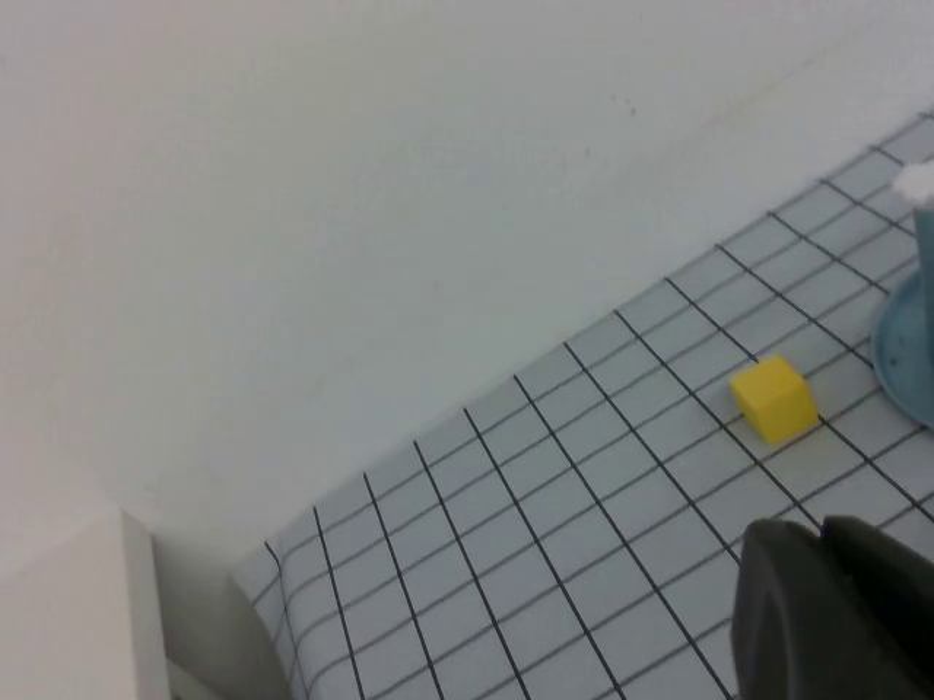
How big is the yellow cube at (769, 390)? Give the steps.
Physical size ≈ 5.0 cm
Edge pixels: (757, 365), (793, 436)
Apparent size = √((793 − 757)² + (436 − 365)²) = 80 px
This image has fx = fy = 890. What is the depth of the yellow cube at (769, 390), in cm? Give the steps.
Distance = focal length × physical size / apparent size = 890 × 5.0 / 80 = 55.6 cm
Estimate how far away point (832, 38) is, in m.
0.686
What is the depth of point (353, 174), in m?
0.605
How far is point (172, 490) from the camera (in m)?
0.686
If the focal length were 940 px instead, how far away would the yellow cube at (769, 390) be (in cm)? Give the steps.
Distance = focal length × physical size / apparent size = 940 × 5.0 / 80 = 58.8 cm
